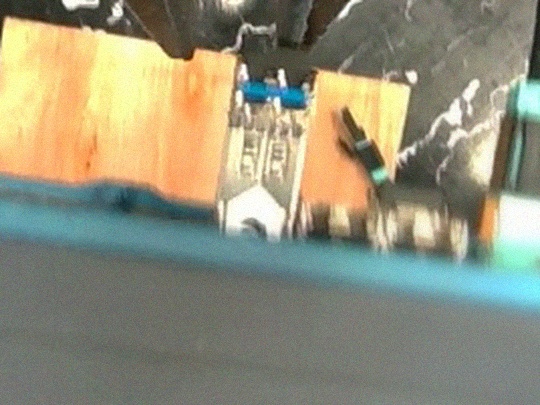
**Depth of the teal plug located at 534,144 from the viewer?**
~0.144 m

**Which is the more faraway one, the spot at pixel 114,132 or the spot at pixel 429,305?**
the spot at pixel 114,132

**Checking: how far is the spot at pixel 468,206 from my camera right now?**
~0.440 m

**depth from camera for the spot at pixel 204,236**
~0.123 m

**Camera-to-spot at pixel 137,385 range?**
~0.125 m

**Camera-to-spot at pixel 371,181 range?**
~0.422 m

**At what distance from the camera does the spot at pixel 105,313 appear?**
~0.124 m

